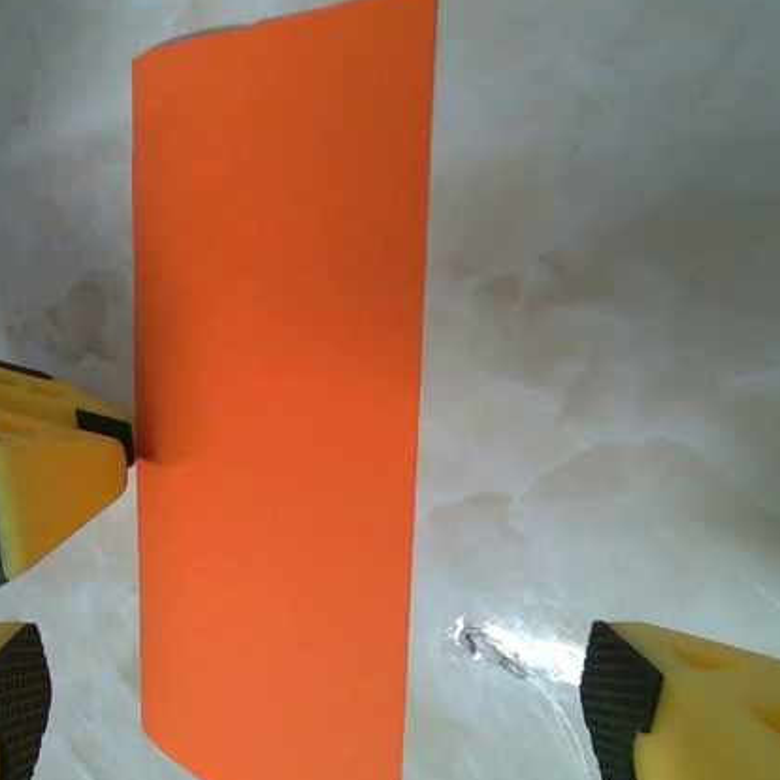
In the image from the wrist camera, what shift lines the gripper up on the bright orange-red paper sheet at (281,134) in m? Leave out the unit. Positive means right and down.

(-0.007, -0.049)

